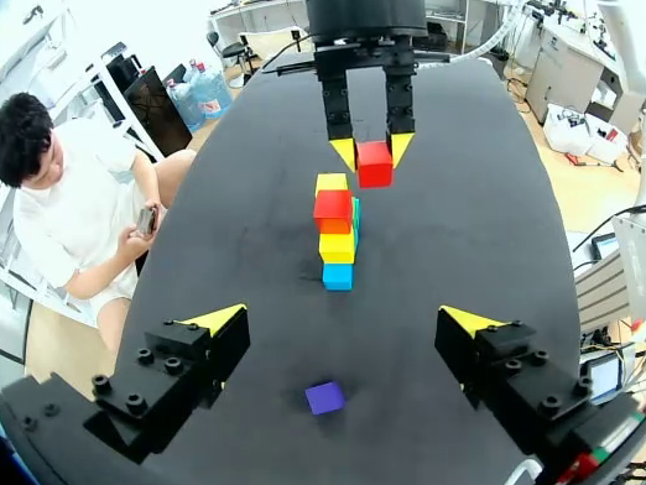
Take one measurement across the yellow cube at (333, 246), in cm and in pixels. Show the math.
Actual size ~ 3.2 cm
Endpoints: (319, 246), (354, 246)
Size in the image = 354 - 319 = 35 px
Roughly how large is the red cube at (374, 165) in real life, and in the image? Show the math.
Actual size ~ 4.2 cm
Endpoints: (374, 141), (374, 187)
Size in the image = 187 - 141 = 46 px
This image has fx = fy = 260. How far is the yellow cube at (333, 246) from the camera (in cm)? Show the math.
Depth = focal length * actual size / size in the image = 260 * 3.2 / 35 = 23.8 cm
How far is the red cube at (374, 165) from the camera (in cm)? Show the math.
Depth = focal length * actual size / size in the image = 260 * 4.2 / 46 = 23.7 cm
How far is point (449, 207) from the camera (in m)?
0.350
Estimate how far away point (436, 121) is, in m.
0.450
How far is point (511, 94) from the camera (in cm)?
174.8
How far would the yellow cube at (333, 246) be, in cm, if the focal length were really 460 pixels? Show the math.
Depth = focal length * actual size / size in the image = 460 * 3.2 / 35 = 42.1 cm
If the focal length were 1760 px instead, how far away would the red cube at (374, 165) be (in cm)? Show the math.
Depth = focal length * actual size / size in the image = 1760 * 4.2 / 46 = 160.7 cm
